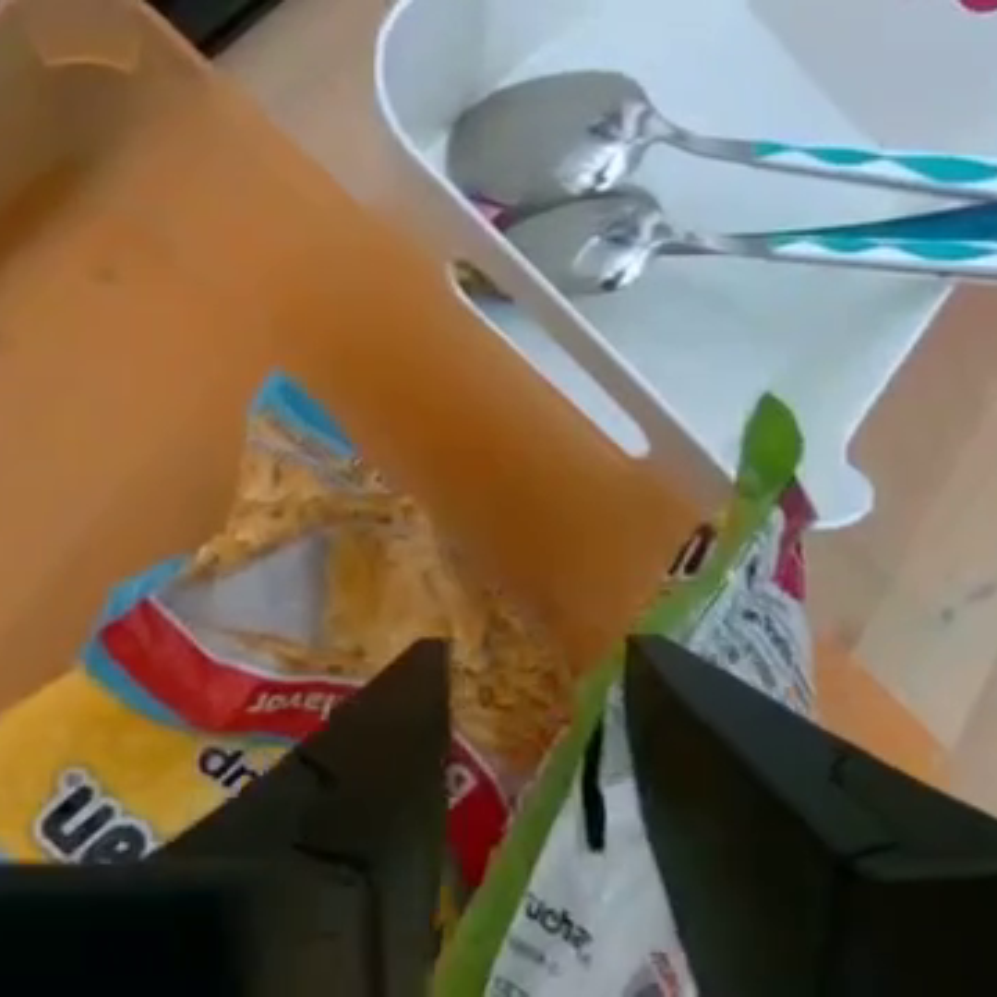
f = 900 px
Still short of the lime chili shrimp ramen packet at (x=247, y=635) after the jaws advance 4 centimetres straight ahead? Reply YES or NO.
YES
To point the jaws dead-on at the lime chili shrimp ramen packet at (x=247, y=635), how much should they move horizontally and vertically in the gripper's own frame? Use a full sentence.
To center the lime chili shrimp ramen packet at (x=247, y=635) on the tool axis, the gripper moves 5.0 centimetres to the left and 3.0 centimetres down.
